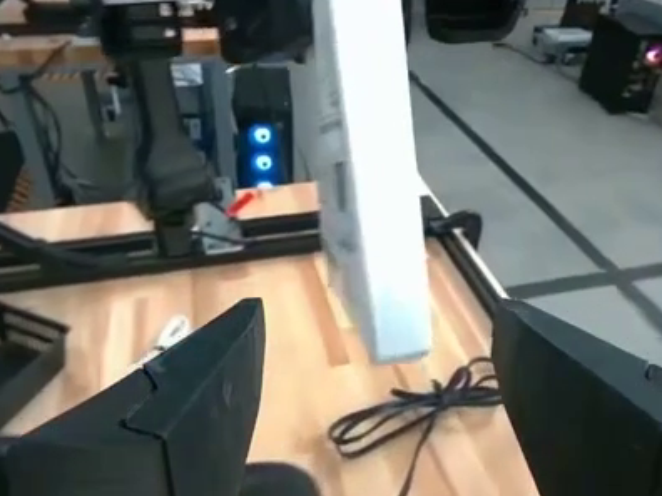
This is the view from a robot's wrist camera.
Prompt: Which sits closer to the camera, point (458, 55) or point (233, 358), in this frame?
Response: Point (233, 358) is nearer.

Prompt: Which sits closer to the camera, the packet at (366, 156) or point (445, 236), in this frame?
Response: The packet at (366, 156) is nearer.

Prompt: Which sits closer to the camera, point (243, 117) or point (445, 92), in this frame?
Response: Point (243, 117) is nearer.

